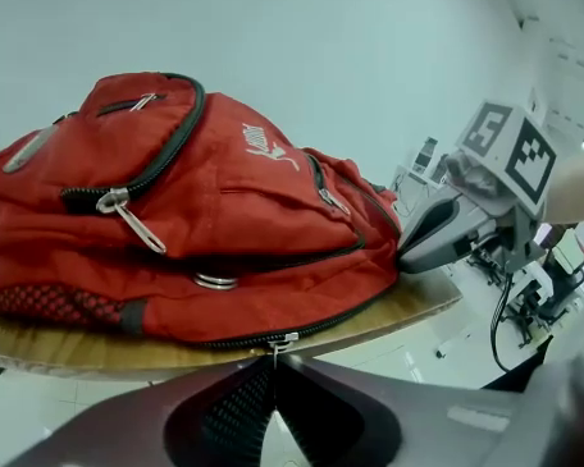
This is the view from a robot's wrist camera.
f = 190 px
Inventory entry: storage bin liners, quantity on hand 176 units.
Which is the closer of the two, pixel x=428, y=334 or pixel x=192, y=182?
=> Pixel x=192, y=182.
How far away from the viewer does pixel x=372, y=381 sit? Answer in centimetres.
=> Roughly 6.4 cm.
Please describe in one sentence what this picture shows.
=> A red backpack with dark zippers lies on a table while a gripper holds one of its zippers in the foreground and another gripper bearing square markers touches its right end.
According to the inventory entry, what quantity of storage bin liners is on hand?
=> 176 units
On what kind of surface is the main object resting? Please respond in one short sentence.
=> It is resting on a wooden-looking tabletop.
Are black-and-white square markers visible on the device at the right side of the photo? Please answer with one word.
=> Yes
How much distance separates the camera from the bag at x=186, y=221? Answer in centimetres.
=> Roughly 10.5 cm.
